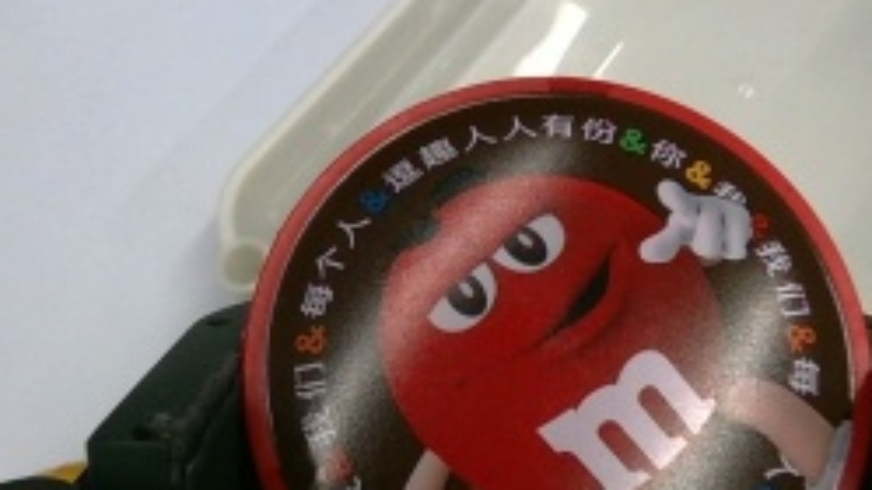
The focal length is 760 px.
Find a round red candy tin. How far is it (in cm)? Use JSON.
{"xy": [558, 362], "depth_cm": 7.6}
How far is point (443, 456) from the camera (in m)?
0.07
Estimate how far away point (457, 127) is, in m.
0.08
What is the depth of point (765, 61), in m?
0.27
